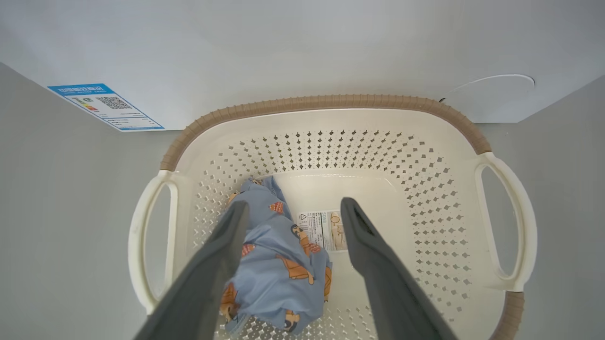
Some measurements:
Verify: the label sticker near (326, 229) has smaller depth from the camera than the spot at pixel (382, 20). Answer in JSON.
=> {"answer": false}
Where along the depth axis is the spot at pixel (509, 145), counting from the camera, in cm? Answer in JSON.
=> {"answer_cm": 31.5}
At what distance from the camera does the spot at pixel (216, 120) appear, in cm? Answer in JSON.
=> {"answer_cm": 20.6}
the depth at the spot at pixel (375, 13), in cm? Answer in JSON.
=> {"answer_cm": 14.8}
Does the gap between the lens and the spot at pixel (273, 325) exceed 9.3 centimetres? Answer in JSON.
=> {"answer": true}
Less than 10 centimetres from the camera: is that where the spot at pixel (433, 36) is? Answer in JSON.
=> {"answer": false}
